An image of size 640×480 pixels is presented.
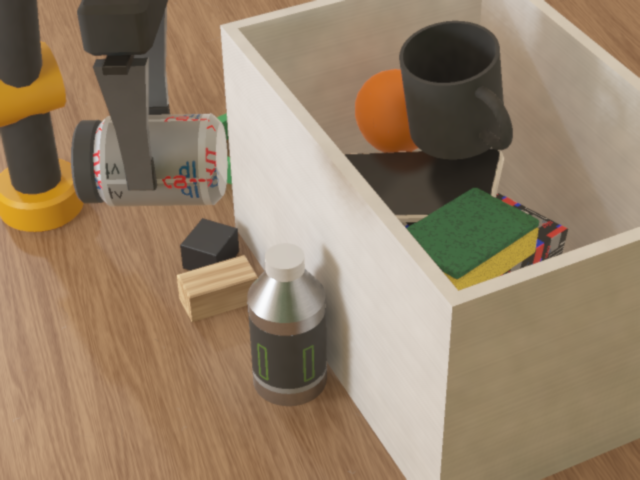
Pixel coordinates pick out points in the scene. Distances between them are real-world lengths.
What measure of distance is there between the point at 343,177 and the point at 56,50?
0.648 m

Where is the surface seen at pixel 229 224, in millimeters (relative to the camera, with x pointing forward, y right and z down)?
(1215, -86, -15)

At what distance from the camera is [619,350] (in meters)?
0.921

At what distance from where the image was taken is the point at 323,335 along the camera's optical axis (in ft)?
3.325

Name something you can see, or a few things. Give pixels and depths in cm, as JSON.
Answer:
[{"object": "block", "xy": [209, 245], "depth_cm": 114.7}, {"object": "jar", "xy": [174, 155], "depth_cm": 82.8}]

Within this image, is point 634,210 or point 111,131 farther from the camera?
point 634,210

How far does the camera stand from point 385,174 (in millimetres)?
1096

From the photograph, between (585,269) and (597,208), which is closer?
(585,269)

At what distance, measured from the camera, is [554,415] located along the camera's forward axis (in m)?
0.934

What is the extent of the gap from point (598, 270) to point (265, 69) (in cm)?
32.0

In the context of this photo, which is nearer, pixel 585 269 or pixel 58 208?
pixel 585 269

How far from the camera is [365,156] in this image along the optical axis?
1119 mm

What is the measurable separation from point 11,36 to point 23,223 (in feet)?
0.669

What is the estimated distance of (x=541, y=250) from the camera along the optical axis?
1021 millimetres

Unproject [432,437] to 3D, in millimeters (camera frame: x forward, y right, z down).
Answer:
(905, 79, 139)

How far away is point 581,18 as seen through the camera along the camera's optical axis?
4.887 ft

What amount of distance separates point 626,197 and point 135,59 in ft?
1.496

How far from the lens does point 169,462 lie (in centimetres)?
99.6
